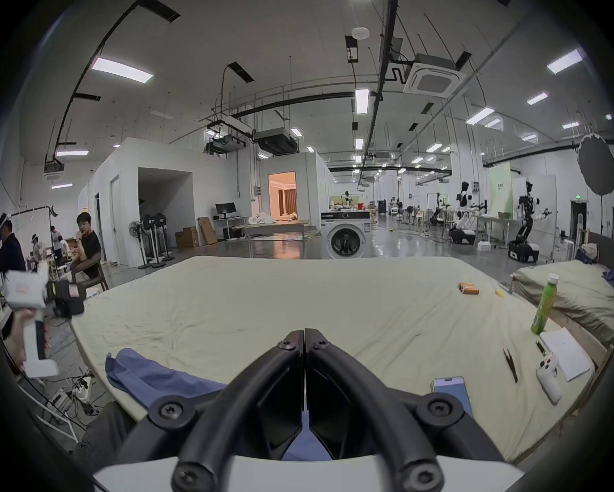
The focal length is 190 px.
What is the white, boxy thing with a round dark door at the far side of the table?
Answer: It's a front-loading washing machine.
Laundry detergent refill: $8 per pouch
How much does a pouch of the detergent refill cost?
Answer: $8 per pouch
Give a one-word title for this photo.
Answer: Workshop
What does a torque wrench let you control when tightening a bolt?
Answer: How much torque is applied
Is the washing machine seen at (346, 236) more remote from the camera than the pale sheet-covered table seen at (299, 305)? Answer yes or no.
Answer: Yes.
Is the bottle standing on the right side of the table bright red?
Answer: No, it's green.
